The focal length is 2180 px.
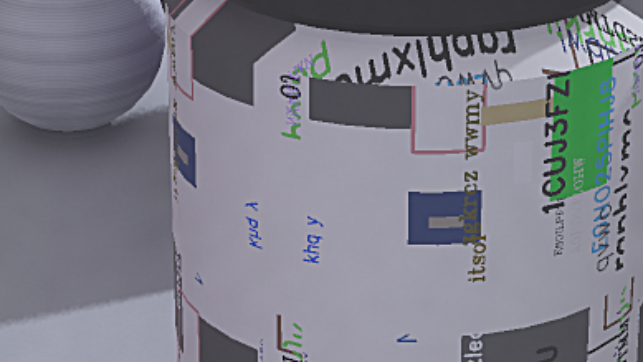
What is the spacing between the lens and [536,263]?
29.4 cm

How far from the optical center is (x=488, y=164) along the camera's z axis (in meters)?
0.285

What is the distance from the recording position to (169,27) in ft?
1.003

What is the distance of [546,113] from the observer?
0.285 meters

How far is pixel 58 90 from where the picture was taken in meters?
0.458

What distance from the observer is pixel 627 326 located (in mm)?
313
